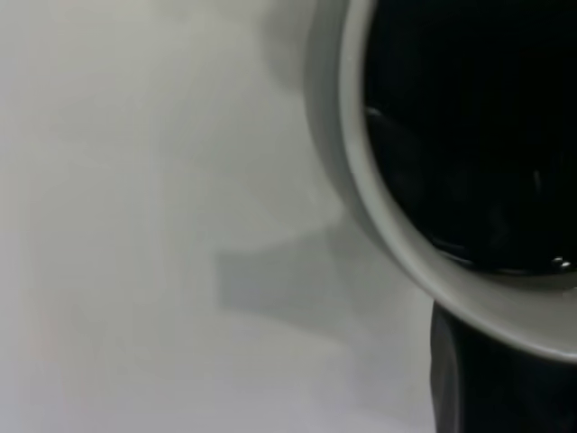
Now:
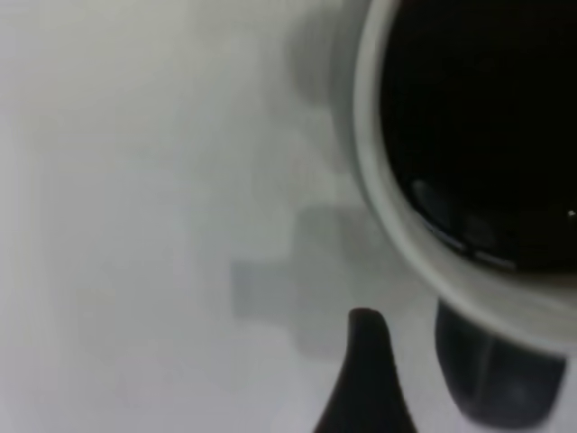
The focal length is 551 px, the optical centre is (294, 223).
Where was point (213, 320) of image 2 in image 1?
[221, 137]
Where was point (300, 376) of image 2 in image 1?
[321, 195]
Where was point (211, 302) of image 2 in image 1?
[218, 116]
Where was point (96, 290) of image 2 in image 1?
[89, 112]
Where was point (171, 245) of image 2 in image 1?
[169, 49]
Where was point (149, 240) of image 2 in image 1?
[144, 44]
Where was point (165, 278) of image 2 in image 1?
[165, 90]
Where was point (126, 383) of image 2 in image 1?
[131, 222]
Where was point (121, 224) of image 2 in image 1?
[111, 27]
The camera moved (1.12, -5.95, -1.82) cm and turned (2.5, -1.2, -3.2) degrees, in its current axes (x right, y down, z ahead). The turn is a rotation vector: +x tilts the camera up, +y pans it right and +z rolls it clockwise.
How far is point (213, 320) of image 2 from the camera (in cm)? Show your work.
Same point in image 1: (221, 137)
Lens distortion: small
With the camera's turn undone = (221, 137) rotated by (-2.5, 1.2, 3.2) degrees = (237, 158)
Parallax in y = 158 - 320 = -162 px
Pixels from centre = 158 - 223 = -65 px
Depth = (focal length * move down - pixels from centre * move ahead) / parallax = (551 * (-5.95) - (-65) * (-1.82)) / (-162) = (-3278.45 - 118.3) / (-162) = -3396.75 / (-162) = 21.0 cm
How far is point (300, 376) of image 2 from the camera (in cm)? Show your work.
Same point in image 1: (321, 195)
Lens distortion: small
With the camera's turn undone = (321, 195) rotated by (-2.5, 1.2, 3.2) degrees = (333, 221)
Parallax in y = 221 - 376 = -155 px
Pixels from centre = 221 - 223 = -2 px
Depth = (focal length * move down - pixels from centre * move ahead) / parallax = (551 * (-5.95) - (-2) * (-1.82)) / (-155) = (-3278.45 - 3.64) / (-155) = -3282.09 / (-155) = 21.2 cm
